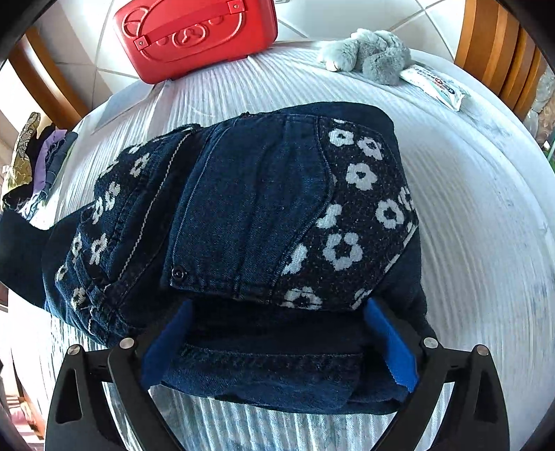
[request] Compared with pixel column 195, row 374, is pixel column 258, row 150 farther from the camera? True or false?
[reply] True.
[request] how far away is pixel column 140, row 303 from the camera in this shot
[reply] 0.103 metres.
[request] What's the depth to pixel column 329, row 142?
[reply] 0.113 metres.
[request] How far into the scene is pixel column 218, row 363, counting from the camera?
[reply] 0.082 metres.
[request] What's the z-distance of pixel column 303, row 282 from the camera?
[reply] 0.093 metres.
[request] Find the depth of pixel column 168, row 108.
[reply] 0.279 metres.
